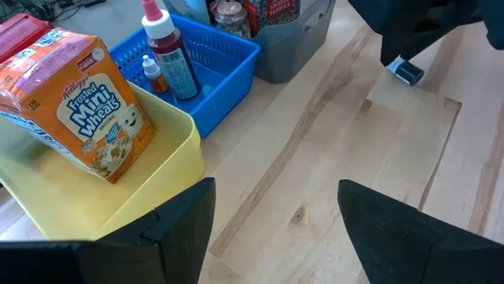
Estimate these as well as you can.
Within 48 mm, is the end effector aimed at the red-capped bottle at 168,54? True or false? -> False.
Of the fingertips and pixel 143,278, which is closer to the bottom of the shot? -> Pixel 143,278.
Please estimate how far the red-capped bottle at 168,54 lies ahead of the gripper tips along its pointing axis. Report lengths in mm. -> 174 mm.
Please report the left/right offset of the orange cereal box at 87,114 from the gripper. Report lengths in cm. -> Left: 14.3 cm.
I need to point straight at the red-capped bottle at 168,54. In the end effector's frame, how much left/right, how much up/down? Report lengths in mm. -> Left: 97 mm, up: 53 mm.
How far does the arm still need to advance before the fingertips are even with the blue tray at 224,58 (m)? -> 0.221 m.
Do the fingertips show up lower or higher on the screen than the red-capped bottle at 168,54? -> Lower.
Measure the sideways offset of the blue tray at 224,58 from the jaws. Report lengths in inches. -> Left: 1.8 in.
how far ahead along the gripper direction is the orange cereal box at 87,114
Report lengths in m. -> 0.099 m.
